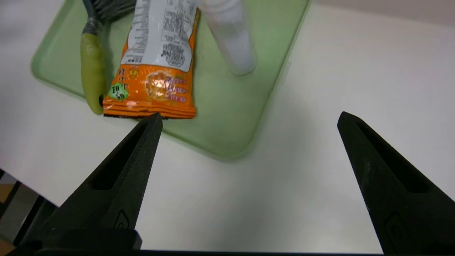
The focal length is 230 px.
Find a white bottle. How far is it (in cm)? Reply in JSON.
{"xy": [223, 11], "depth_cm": 17.6}
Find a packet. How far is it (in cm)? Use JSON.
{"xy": [152, 83], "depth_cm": 25.8}
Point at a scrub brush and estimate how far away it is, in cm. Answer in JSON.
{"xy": [106, 11], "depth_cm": 32.6}
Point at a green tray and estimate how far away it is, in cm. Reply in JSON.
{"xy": [231, 97], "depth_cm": 28.0}
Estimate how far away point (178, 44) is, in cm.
26.7
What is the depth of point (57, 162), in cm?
32.0
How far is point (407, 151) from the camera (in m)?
0.23
